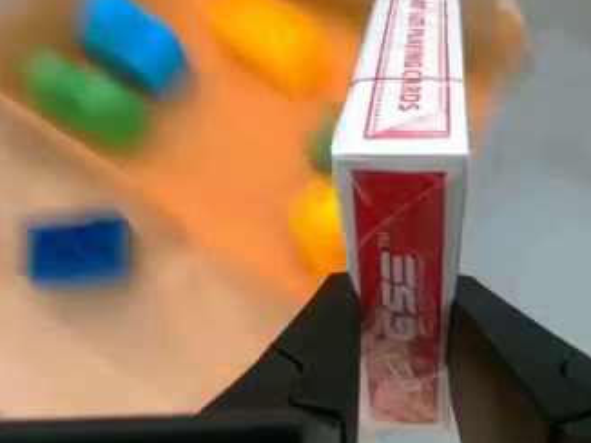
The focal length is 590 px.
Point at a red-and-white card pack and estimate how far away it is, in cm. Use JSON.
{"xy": [401, 135], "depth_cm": 8.2}
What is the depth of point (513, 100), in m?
0.335
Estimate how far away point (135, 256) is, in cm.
31.7
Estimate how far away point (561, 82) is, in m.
0.330
